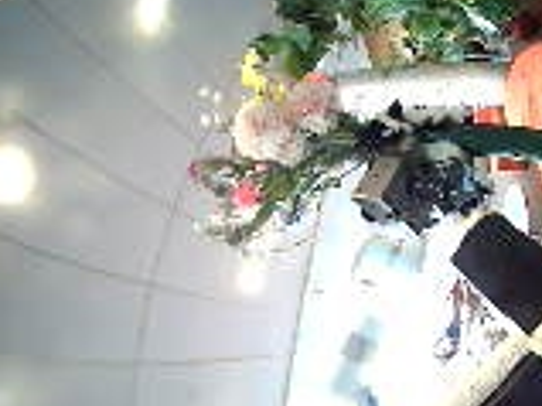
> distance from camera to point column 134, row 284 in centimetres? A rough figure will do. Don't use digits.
One hundred seventy-three centimetres.
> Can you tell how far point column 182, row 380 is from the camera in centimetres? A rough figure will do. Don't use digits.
One hundred eighty-six centimetres.
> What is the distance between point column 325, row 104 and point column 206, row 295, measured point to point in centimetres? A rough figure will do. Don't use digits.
Two hundred twenty-three centimetres.
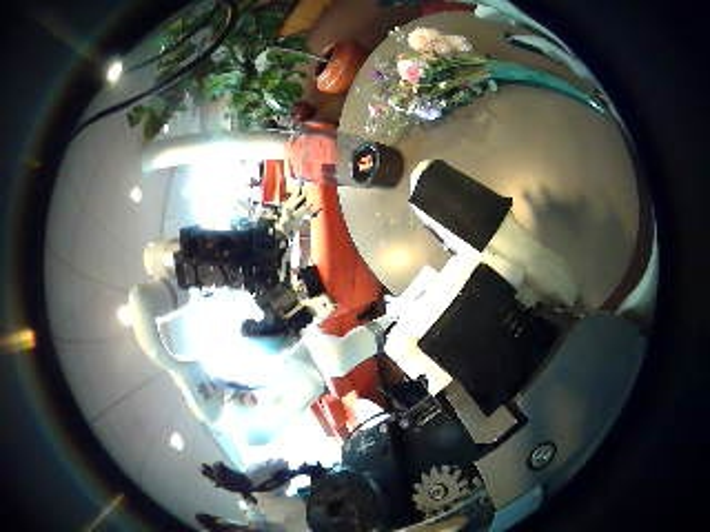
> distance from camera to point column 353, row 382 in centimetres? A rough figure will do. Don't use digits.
One hundred sixty-two centimetres.
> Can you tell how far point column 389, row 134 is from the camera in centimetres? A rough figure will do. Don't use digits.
Thirty-eight centimetres.
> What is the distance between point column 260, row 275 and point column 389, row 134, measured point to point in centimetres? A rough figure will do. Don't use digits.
Forty-seven centimetres.
